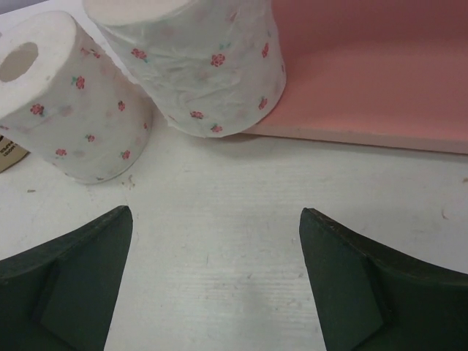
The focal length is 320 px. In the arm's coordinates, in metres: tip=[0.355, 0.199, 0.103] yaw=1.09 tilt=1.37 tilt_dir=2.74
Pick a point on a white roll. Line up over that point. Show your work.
White roll: pixel (49, 91)
Spot straight below the gripper: (261, 259)
Offset right in the image ≈ -0.122 m
Offset up in the image ≈ 0.101 m
Image right, in the arm's axes = (cos(yaw), sin(yaw)) = (cos(1.09), sin(1.09)) = (0.462, 0.887)
Image up, in the arm's axes = (-sin(yaw), cos(yaw)) = (-0.887, 0.462)
Move = offset right × image right + offset up × image up = -0.122 × (0.462, 0.887) + 0.101 × (-0.887, 0.462) = (-0.146, -0.062) m
Goal = tip + move = (0.355, 0.199) + (-0.146, -0.062) = (0.209, 0.137) m
Length of the move = √((-0.146)² + (-0.062)²) = 0.159 m
Lined up already (within 0.02 m)? 0.159 ≥ 0.02, so no
